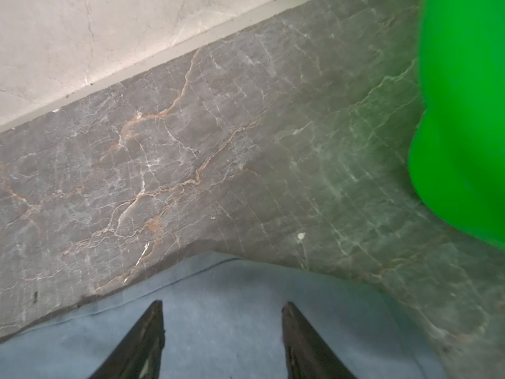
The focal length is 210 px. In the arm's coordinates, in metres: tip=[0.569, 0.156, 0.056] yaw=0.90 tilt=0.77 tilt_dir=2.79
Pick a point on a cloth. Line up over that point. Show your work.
Cloth: pixel (221, 331)
Spot straight below the gripper: (241, 292)
Gap right in the picture ≈ -0.013 m
Gap up in the picture ≈ -0.022 m
Picture right, in the arm's axes = (cos(yaw), sin(yaw)) = (cos(0.90), sin(0.90)) = (0.622, 0.783)
Picture up, in the arm's axes = (-sin(yaw), cos(yaw)) = (-0.783, 0.622)
Move = gap right × picture right + gap up × picture up = -0.013 × (0.622, 0.783) + (-0.022) × (-0.783, 0.622) = (0.009, -0.024) m
New position = tip + move = (0.569, 0.156) + (0.009, -0.024) = (0.578, 0.132) m
Distance to move = √(0.009² + (-0.024)²) = 0.026 m
Lined up before moving (within 0.02 m)? 0.026 ≥ 0.02, so no
